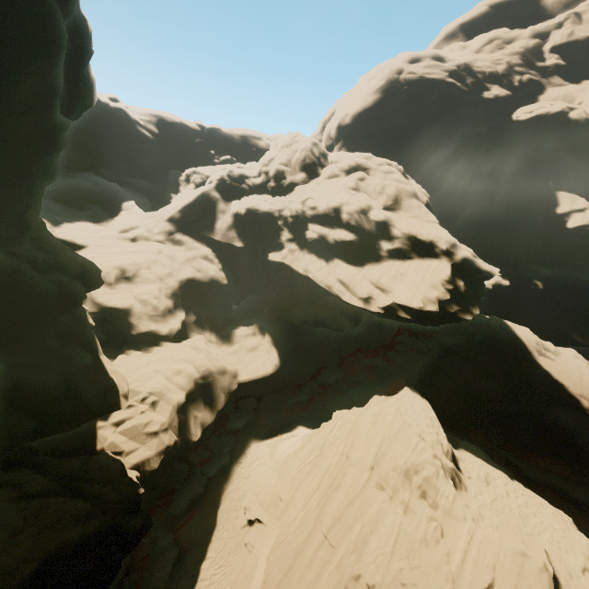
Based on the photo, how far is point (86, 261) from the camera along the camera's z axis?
16.6m

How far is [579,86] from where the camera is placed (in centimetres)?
6088

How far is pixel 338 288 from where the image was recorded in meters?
27.4

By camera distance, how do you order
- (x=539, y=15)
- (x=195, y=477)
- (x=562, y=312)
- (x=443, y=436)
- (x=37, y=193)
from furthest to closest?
(x=539, y=15)
(x=562, y=312)
(x=195, y=477)
(x=443, y=436)
(x=37, y=193)

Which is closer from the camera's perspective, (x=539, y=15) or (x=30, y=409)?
(x=30, y=409)

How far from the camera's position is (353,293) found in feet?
87.5

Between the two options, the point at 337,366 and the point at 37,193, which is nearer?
the point at 37,193

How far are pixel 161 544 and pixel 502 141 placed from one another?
8051 centimetres

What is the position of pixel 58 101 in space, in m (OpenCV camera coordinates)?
(-11.52, -9.41, 14.37)

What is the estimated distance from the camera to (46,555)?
8414mm

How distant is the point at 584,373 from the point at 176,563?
4004 cm

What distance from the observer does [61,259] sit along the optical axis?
15352mm

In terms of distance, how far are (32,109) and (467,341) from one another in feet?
131

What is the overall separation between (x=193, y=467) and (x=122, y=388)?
10.1 m

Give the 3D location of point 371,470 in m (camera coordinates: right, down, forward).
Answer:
(4.26, 9.78, 16.34)

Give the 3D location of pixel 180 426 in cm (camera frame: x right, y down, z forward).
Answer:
(-795, 924, 2059)

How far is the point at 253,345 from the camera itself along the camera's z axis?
3080 centimetres

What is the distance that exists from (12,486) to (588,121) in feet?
280

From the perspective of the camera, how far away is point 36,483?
420 inches

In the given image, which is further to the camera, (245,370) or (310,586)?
(245,370)

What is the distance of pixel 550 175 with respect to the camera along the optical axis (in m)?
55.9

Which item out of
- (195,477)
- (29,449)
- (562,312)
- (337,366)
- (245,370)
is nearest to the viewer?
(29,449)

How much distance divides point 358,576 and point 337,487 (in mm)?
4188
